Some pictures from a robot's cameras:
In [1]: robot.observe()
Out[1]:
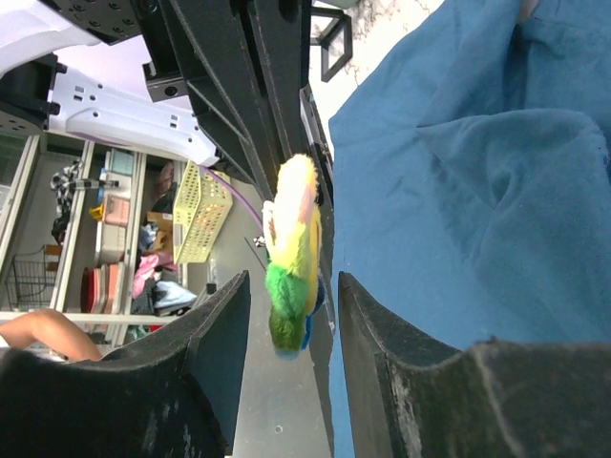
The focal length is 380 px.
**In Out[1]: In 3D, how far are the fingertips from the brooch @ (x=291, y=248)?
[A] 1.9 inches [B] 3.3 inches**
A

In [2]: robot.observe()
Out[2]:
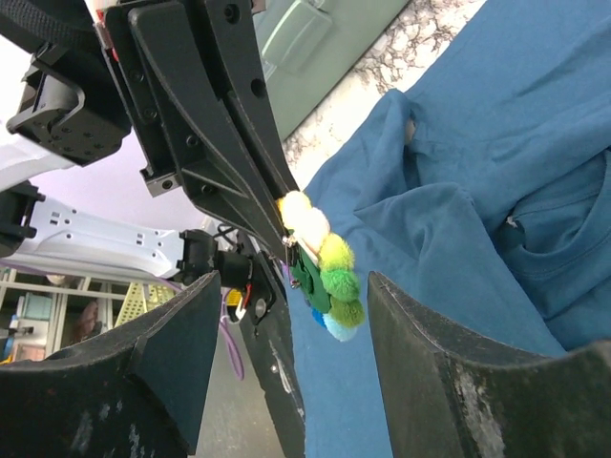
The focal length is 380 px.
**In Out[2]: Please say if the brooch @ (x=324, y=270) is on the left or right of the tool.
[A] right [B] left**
A

